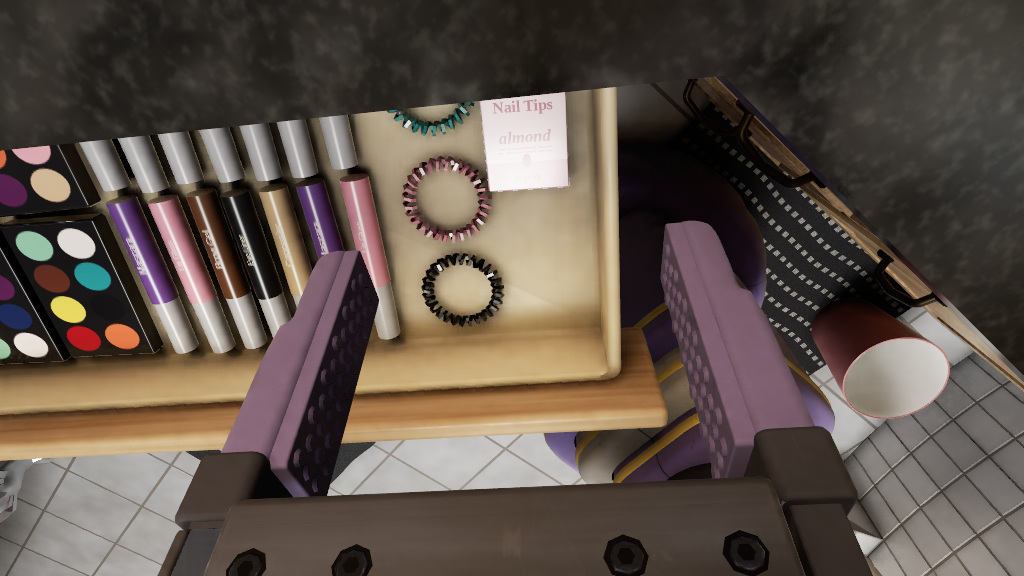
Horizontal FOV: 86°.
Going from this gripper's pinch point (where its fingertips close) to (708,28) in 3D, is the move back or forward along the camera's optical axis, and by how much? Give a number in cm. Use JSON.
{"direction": "forward", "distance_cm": 7.2}

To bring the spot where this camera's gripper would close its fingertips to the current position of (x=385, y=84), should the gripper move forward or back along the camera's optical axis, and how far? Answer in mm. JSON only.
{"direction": "forward", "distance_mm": 86}

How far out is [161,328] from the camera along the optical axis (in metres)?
0.424

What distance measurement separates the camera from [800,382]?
0.592 m

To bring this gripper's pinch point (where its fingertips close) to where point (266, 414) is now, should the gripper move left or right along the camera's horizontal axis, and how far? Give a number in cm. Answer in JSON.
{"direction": "left", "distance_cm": 4.2}

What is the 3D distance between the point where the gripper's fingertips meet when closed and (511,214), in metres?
0.243

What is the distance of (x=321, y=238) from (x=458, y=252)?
0.091m

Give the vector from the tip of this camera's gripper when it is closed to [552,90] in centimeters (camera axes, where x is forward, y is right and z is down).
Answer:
(8.5, 1.6, -7.1)

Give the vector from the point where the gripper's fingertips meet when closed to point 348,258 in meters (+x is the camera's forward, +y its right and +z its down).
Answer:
(-0.005, -0.037, -0.001)

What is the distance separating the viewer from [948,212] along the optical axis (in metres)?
0.231

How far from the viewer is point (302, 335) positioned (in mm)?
107

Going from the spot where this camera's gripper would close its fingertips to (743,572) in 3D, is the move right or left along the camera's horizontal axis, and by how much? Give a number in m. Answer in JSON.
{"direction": "right", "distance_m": 0.024}

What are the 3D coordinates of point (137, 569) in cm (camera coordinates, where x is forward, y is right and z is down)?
(162.1, -109.9, 82.6)

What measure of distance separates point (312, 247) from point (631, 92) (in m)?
0.721

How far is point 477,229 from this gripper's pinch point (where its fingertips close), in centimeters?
23.8

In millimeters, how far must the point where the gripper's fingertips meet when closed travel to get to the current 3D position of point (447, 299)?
276

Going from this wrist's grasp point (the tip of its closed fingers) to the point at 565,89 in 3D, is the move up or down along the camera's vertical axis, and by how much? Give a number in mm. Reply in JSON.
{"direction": "up", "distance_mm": 71}

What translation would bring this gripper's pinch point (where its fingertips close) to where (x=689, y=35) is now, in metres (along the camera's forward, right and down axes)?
(0.074, 0.065, -0.088)

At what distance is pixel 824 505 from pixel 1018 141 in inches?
9.04

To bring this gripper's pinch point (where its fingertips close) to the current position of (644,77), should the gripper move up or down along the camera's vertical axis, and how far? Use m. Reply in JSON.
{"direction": "up", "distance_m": 0.075}
